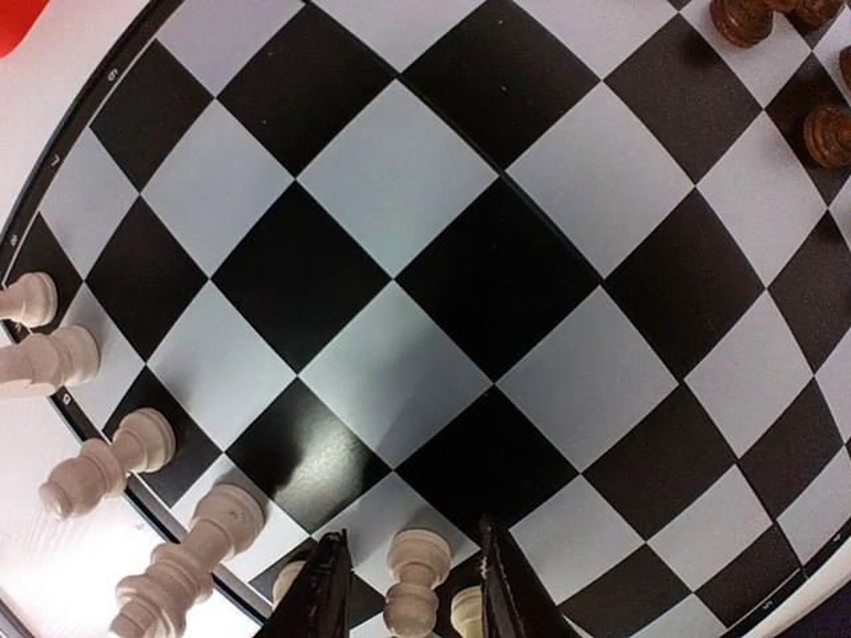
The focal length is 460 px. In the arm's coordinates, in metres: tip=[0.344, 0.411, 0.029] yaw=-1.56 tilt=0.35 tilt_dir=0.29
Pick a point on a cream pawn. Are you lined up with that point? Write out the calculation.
Cream pawn: at (412, 597)
Going straight down, the gripper lands at: (417, 529)
Offset right in the image ≈ 0.001 m
Offset up in the image ≈ -0.007 m
Image right, in the arm's axes = (cos(yaw), sin(yaw)) = (cos(-1.56), sin(-1.56)) = (0.011, -1.000)
Image up, in the arm's axes = (-sin(yaw), cos(yaw)) = (1.000, 0.011)
Move = offset right · image right + offset up · image up = 0.001 · (0.011, -1.000) + (-0.007) · (1.000, 0.011) = (-0.007, -0.001) m
Goal = tip + move = (0.344, 0.411) + (-0.007, -0.001) = (0.337, 0.410) m
Length of the move = √((-0.007)² + (-0.001)²) = 0.007 m
Lined up (within 0.02 m)? 0.007 < 0.02, so yes
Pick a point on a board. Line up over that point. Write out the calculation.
Board: at (451, 266)
Going straight down, the gripper lands at: (417, 529)
Offset right in the image ≈ 0.009 m
Offset up in the image ≈ 0.062 m
Image right, in the arm's axes = (cos(yaw), sin(yaw)) = (cos(-1.56), sin(-1.56)) = (0.011, -1.000)
Image up, in the arm's axes = (-sin(yaw), cos(yaw)) = (1.000, 0.011)
Move = offset right · image right + offset up · image up = 0.009 · (0.011, -1.000) + 0.062 · (1.000, 0.011) = (0.062, -0.008) m
Goal = tip + move = (0.344, 0.411) + (0.062, -0.008) = (0.406, 0.403) m
Length of the move = √(0.062² + (-0.008)²) = 0.063 m
Lined up to begin with (within 0.02 m)? 0.063 ≥ 0.02, so no
